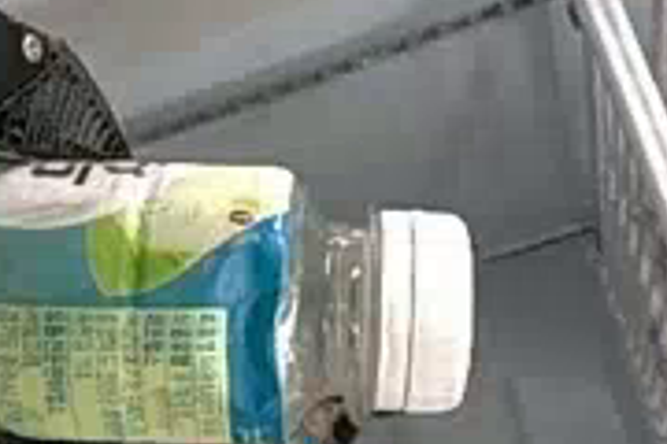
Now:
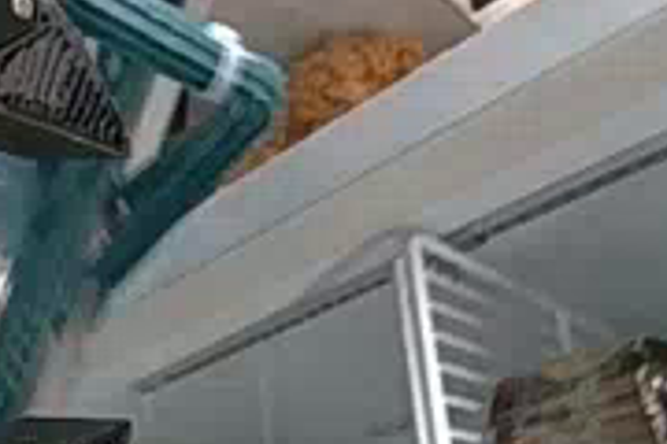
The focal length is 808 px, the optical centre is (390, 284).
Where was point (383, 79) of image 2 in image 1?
hidden
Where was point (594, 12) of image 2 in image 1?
out of view
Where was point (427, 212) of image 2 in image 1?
out of view
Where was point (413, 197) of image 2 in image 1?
out of view
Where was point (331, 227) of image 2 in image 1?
out of view
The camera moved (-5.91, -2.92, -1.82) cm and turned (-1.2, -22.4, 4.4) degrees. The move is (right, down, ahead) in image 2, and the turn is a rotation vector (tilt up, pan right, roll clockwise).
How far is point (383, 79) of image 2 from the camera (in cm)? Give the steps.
In image 1: hidden, so can't triangulate
Depth by eye: about 124.5 cm
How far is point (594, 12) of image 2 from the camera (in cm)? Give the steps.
In image 1: out of view, so can't triangulate
Depth by eye: about 31.6 cm
